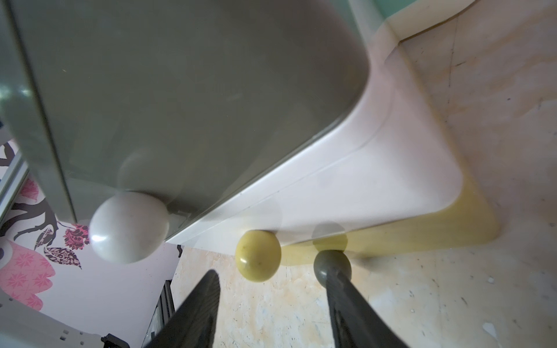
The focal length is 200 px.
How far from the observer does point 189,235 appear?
0.145 m

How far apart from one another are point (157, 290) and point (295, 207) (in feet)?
2.600

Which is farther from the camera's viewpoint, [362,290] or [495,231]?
[362,290]

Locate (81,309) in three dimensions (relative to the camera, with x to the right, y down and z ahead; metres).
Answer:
(-0.547, 0.376, 0.557)

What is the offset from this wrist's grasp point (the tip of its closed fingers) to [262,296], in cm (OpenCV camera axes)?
(-1.4, 11.1, 17.0)

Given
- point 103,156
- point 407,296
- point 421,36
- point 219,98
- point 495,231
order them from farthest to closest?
point 421,36
point 407,296
point 495,231
point 103,156
point 219,98

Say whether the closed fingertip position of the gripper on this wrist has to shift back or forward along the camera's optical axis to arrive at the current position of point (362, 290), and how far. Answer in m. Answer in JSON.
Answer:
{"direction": "forward", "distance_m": 0.073}

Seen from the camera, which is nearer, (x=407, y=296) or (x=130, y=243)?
(x=130, y=243)

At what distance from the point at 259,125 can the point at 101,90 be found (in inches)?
1.42

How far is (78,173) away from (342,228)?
12.5 cm

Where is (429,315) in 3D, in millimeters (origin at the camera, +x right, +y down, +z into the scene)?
(105, 91, 130)

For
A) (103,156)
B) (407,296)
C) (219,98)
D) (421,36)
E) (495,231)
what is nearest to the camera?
(219,98)

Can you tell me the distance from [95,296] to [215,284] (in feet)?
2.499

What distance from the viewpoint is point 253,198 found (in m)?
0.085

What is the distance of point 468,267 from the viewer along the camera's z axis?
0.124 metres

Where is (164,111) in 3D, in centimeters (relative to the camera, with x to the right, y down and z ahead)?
(-2.6, -1.3, 4.7)

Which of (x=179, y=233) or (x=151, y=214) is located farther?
(x=179, y=233)

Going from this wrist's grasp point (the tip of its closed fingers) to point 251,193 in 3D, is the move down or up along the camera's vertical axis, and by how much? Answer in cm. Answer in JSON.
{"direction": "up", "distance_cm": 4.2}

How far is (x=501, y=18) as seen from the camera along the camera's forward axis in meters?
0.158

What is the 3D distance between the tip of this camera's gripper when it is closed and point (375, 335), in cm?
4.8

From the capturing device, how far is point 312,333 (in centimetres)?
19.0

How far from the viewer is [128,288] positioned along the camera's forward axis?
2.033ft

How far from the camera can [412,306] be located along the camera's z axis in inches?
5.45

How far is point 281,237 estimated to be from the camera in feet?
0.450

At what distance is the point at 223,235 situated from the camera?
0.457 feet

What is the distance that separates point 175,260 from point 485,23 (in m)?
0.860

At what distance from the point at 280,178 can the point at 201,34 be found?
0.043 metres
